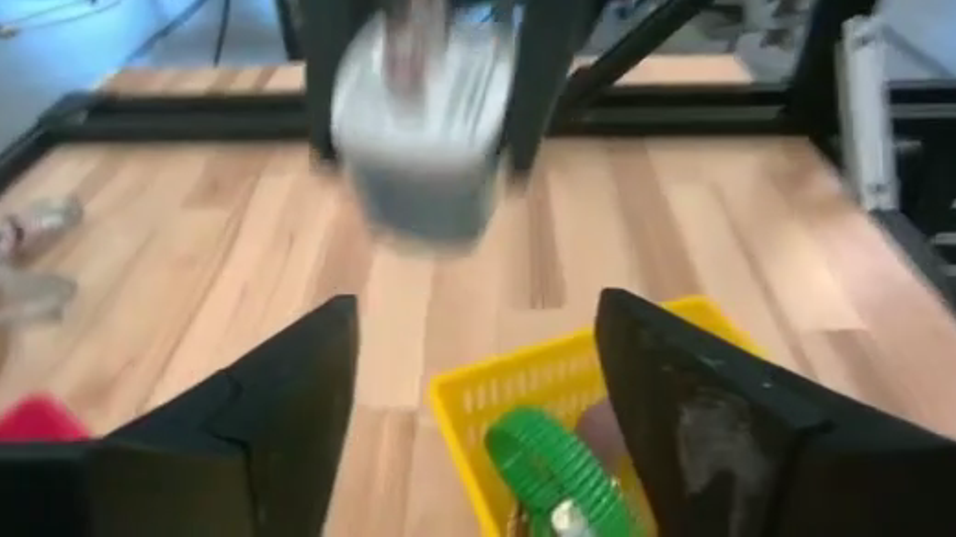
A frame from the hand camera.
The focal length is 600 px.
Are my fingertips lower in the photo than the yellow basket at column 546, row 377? no
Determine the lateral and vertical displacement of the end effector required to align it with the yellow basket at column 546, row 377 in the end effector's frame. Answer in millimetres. right by 46mm, then down by 120mm
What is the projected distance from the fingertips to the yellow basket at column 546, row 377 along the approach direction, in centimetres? 14.9cm
